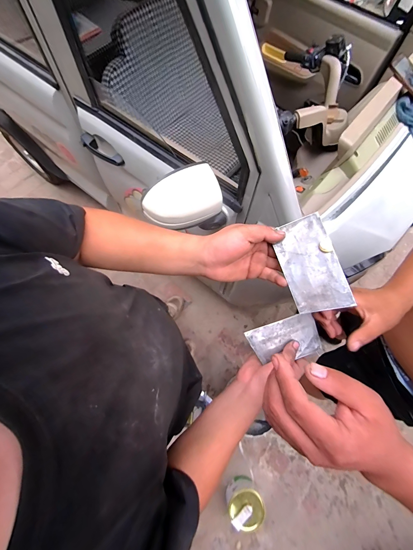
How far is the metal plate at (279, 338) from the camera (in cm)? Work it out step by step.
Edge pixels: (253, 351), (317, 329)
Actual size ~ 11.8 cm
Size in the image = sqrt((317 - 253)**2 + (351 - 329)**2) = 68 px
Focal length ~ 250 px
Distance = focal length * actual size / size in the image = 250 * 11.8 / 68 = 43.4 cm
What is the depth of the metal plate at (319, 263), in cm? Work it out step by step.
Edge pixels: (293, 221), (329, 310)
Actual size ~ 13.8 cm
Size in the image = sqrt((329 - 293)**2 + (310 - 221)**2) = 96 px
Distance = focal length * actual size / size in the image = 250 * 13.8 / 96 = 35.9 cm
